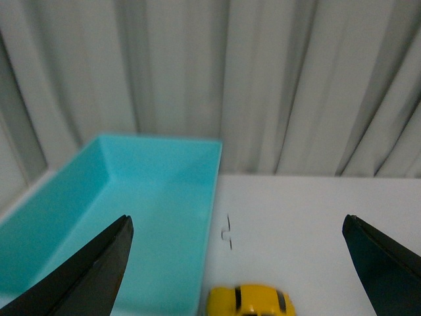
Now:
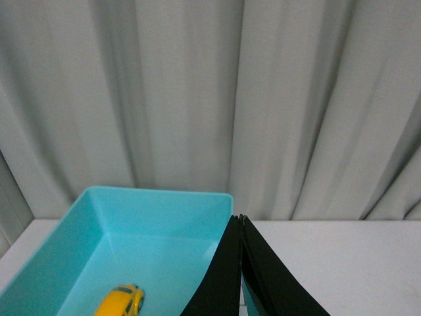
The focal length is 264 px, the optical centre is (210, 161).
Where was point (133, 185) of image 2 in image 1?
[136, 134]
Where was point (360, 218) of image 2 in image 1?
[336, 174]
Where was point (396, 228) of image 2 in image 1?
[367, 184]
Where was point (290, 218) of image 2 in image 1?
[274, 171]
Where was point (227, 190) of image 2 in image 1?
[218, 143]
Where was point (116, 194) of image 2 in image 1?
[122, 140]
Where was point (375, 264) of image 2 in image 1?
[344, 208]
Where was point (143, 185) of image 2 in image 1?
[145, 136]
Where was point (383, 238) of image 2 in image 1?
[354, 191]
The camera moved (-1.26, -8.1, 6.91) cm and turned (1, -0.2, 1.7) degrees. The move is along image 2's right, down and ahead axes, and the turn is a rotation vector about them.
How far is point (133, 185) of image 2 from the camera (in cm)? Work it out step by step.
In image 1: (136, 134)
Lens distortion: small
Without the rotation = (136, 134) rotated by (-1, 0.2, -1.7) degrees = (136, 141)
Shift in y = 141 - 185 = -44 px
Pixels from centre = 141 - 161 = -20 px
Depth = (focal length * move down - pixels from centre * move ahead) / shift = (264 * (-8.1) - (-20) * 6.91) / (-44) = (-2138.4 - (-138.2)) / (-44) = -2000.2 / (-44) = 45.5 cm
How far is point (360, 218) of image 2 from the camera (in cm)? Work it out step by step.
In image 1: (336, 174)
Lens distortion: small
Without the rotation = (336, 174) rotated by (-1, 0.2, -1.7) degrees = (338, 175)
Shift in y = 175 - 218 = -43 px
Pixels from centre = 175 - 161 = 14 px
Depth = (focal length * move down - pixels from centre * move ahead) / shift = (264 * (-8.1) - 14 * 6.91) / (-43) = (-2138.4 - 96.74) / (-43) = -2235.14 / (-43) = 52.0 cm
